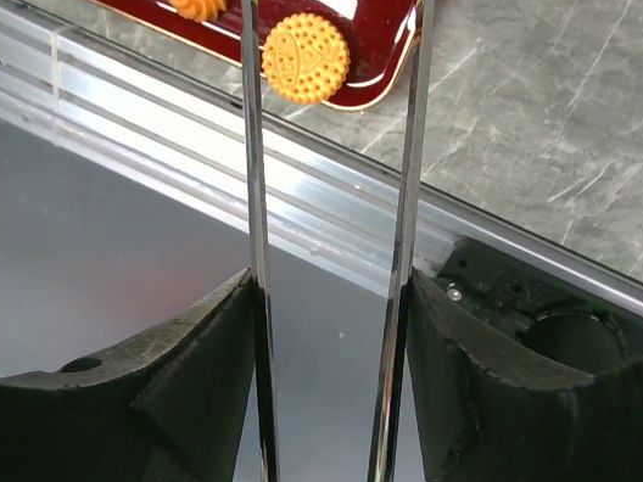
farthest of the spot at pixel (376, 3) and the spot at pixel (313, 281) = The spot at pixel (313, 281)
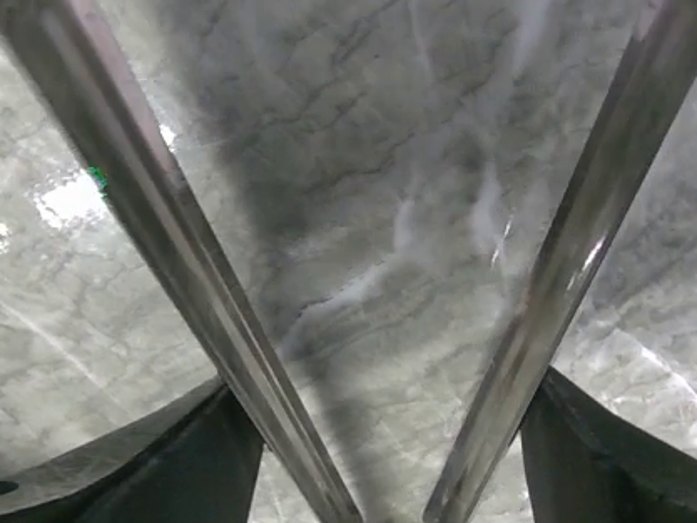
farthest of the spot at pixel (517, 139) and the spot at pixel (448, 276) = The spot at pixel (448, 276)
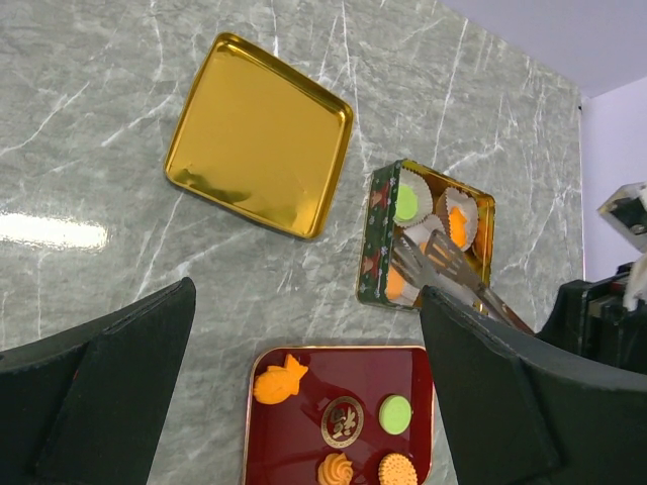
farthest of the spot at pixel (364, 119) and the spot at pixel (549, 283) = The spot at pixel (549, 283)
